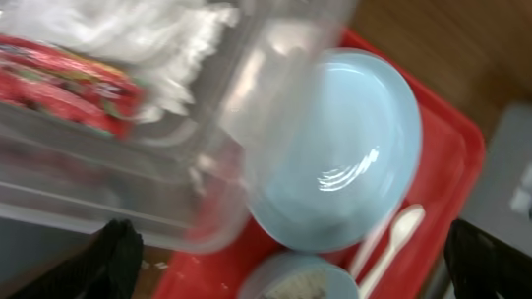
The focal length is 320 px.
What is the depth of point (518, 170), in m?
0.372
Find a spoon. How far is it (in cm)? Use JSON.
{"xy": [409, 218], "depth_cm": 35.4}
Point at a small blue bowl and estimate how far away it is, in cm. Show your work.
Pixel: (337, 185)
Edges: (302, 251), (391, 67)
Size in pixels = sqrt((391 - 302)^2 + (251 - 67)^2) = 204 px
Real size: about 18.5 cm
Distance from the camera = focal length * real size / size in pixels = 320 * 18.5 / 204 = 29.0 cm
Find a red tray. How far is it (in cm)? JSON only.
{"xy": [205, 275], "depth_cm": 27.6}
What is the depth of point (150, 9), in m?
0.188
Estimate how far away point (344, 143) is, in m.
0.304
